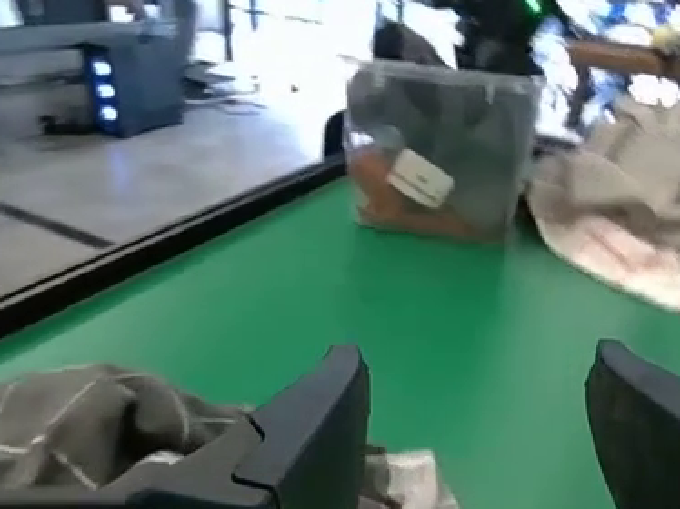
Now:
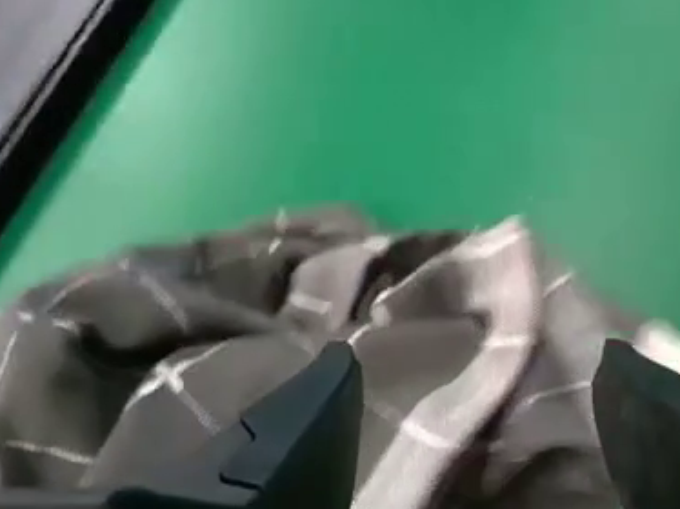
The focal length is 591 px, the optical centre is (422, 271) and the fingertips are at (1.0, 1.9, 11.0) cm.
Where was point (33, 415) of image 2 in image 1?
[80, 439]
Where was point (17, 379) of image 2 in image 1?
[85, 411]
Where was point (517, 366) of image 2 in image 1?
out of view
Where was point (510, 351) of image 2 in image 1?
out of view
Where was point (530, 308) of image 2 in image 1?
[433, 501]
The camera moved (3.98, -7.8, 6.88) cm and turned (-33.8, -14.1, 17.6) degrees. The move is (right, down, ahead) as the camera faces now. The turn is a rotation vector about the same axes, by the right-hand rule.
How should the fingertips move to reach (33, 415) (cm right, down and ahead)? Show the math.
Match in image 1: (80, 439)
Lens distortion: small
Corrected for the turn = (80, 439) rotated by (33.8, 14.1, -17.6) degrees = (267, 150)
Parallax in y = 150 - 415 = -265 px
Pixels from centre = 150 - 271 = -121 px
Depth = (focal length * move down - pixels from centre * move ahead) / parallax = (591 * (-7.8) - (-121) * 6.88) / (-265) = (-4609.8 - (-832.48)) / (-265) = -3777.32 / (-265) = 14.3 cm
Right of the camera = (x - centre x) * depth / focal length = (33 - 422) * 14.3 / 591 = -9.4 cm
Down from the camera = (y - centre y) * depth / focal length = (415 - 271) * 14.3 / 591 = 3.5 cm
From the fingertips = (right, down, depth) - fingertips = (-9.4, 3.5, 14.3) - (1.0, 1.9, 11.0) = (-10.4, 1.6, 3.3) cm
If I closed now, would that point be between the fingertips? no
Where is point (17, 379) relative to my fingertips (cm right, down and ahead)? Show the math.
Match in image 1: (85, 411)
Lens distortion: small
Corrected for the turn = (85, 411) rotated by (33.8, 14.1, -17.6) degrees = (258, 126)
Parallax in y = 126 - 379 = -253 px
Pixels from centre = 126 - 271 = -145 px
Depth = (focal length * move down - pixels from centre * move ahead) / parallax = (591 * (-7.8) - (-145) * 6.88) / (-253) = (-4609.8 - (-997.6)) / (-253) = -3612.2 / (-253) = 14.3 cm
Right of the camera = (x - centre x) * depth / focal length = (17 - 422) * 14.3 / 591 = -9.8 cm
Down from the camera = (y - centre y) * depth / focal length = (379 - 271) * 14.3 / 591 = 2.6 cm
From the fingertips = (right, down, depth) - fingertips = (-9.8, 2.6, 14.3) - (1.0, 1.9, 11.0) = (-10.8, 0.7, 3.3) cm
If I closed now, would that point be between the fingertips? no
